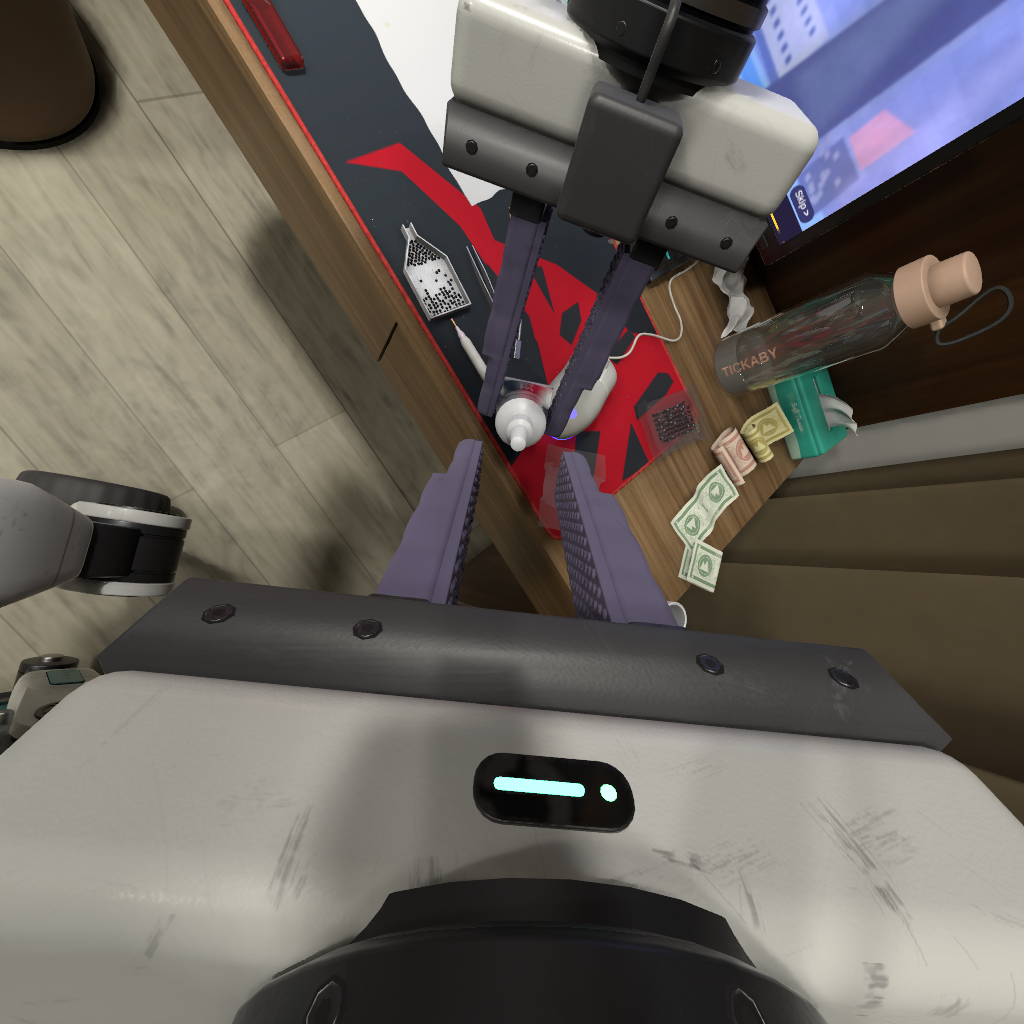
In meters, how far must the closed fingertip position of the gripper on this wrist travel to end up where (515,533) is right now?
0.32

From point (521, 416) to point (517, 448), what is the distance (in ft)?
0.10

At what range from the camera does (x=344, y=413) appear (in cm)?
110.3

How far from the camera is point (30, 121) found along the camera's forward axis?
32.11 inches

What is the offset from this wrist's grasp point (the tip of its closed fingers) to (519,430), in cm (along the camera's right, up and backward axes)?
(0.0, 2.4, -2.7)

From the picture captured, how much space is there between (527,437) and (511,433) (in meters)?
0.01

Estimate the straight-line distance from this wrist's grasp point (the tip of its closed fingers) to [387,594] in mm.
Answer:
122

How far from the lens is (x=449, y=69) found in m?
0.46

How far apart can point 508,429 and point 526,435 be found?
0.01 m

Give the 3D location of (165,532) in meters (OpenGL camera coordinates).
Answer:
(-0.454, -0.027, -0.563)

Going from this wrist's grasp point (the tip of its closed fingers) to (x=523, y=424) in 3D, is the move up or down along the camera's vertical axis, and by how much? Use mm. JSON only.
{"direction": "up", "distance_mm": 29}

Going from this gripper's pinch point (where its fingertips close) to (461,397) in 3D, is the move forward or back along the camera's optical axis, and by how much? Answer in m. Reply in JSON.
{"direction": "forward", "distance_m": 0.237}

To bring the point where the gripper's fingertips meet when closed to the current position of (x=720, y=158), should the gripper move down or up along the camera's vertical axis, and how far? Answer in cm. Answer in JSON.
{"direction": "up", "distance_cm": 10.5}

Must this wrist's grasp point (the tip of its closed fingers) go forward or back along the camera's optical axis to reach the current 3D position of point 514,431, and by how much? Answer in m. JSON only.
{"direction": "forward", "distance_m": 0.027}

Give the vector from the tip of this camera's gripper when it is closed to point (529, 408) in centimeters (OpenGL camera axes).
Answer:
(0.7, 4.1, -4.7)

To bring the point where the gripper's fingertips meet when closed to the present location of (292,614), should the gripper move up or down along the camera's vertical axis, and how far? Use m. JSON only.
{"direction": "down", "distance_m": 0.038}

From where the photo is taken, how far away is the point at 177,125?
976 millimetres

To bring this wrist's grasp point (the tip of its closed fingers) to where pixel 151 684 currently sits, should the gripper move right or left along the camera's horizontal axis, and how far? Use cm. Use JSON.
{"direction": "left", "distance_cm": 5.1}

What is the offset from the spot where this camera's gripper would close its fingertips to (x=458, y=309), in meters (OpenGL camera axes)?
(-0.058, 0.186, -0.230)

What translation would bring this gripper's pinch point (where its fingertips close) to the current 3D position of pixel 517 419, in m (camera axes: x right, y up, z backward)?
(-0.001, 0.032, -0.036)
